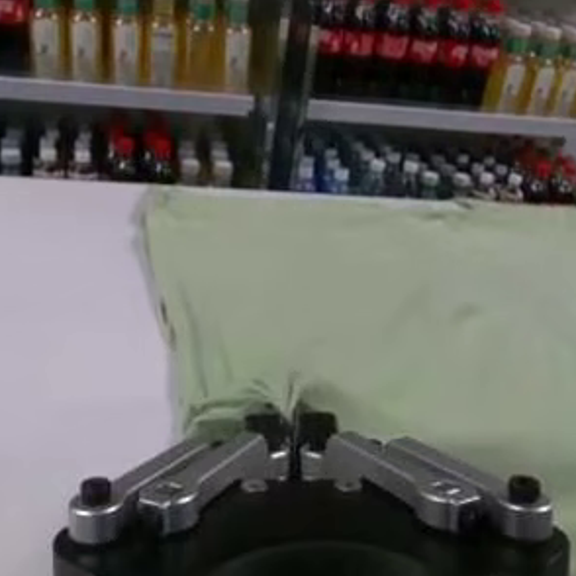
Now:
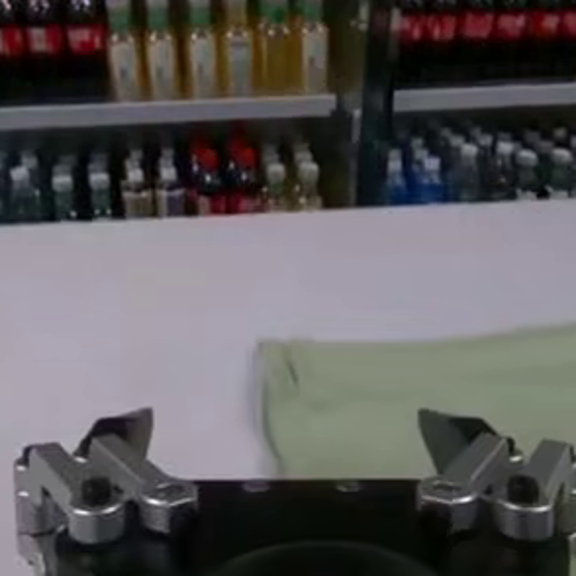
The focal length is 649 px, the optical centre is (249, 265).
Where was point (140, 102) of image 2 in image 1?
[59, 81]
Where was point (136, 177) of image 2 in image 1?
[49, 156]
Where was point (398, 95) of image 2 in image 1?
[313, 103]
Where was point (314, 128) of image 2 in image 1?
[232, 128]
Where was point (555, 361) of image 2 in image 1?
[403, 333]
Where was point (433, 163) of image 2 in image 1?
[344, 174]
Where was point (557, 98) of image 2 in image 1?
[460, 125]
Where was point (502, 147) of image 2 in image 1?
[409, 166]
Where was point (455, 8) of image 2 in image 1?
[373, 28]
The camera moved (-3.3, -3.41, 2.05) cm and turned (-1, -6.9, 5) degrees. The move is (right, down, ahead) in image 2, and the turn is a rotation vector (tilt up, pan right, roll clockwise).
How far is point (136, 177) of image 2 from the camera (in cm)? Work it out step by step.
In image 1: (49, 156)
Lens distortion: small
With the camera's turn undone = (49, 156) rotated by (1, 6.9, -5) degrees = (123, 162)
Shift in y = 162 - 177 = -15 px
Pixels from centre = 162 - 265 = -103 px
Depth = (focal length * move down - pixels from centre * move ahead) / shift = (649 * (-3.41) - (-103) * 2.05) / (-15) = (-2213.09 - (-211.15)) / (-15) = -2001.94 / (-15) = 133.5 cm
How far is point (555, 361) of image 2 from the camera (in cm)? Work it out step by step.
In image 1: (403, 333)
Lens distortion: small
With the camera's turn undone = (403, 333) rotated by (1, 6.9, -5) degrees = (493, 306)
Shift in x = 493 - 555 = -62 px
Pixels from centre = 493 - 249 = 244 px
Depth = (focal length * move right - pixels from centre * move ahead) / shift = (649 * (-3.3) - 244 * 2.05) / (-62) = (-2141.7 - 500.2) / (-62) = -2641.9 / (-62) = 42.6 cm
